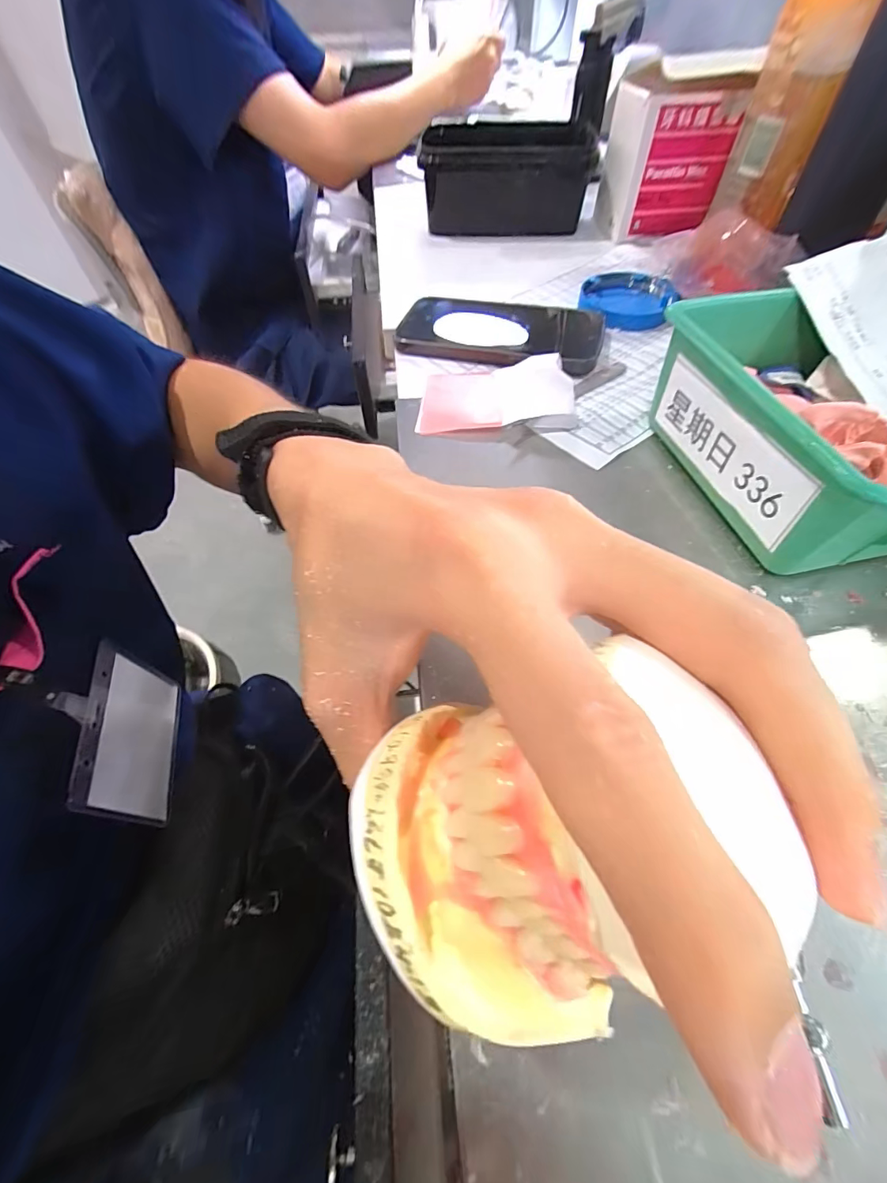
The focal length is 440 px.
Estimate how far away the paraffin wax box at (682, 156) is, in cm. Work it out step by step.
Endpoints: (764, 48), (612, 240)
Physical size ≈ 24.7 cm
Size in the image = sqrt((764 - 612)^2 + (240 - 48)^2) = 245 px
Depth = focal length * physical size / size in the image = 440 * 24.7 / 245 = 44.4 cm
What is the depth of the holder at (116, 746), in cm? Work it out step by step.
Endpoints: (114, 647), (94, 816)
Physical size ≈ 11.0 cm
Size in the image = sqrt((114 - 94)^2 + (816 - 647)^2) = 170 px
Depth = focal length * physical size / size in the image = 440 * 11.0 / 170 = 28.5 cm
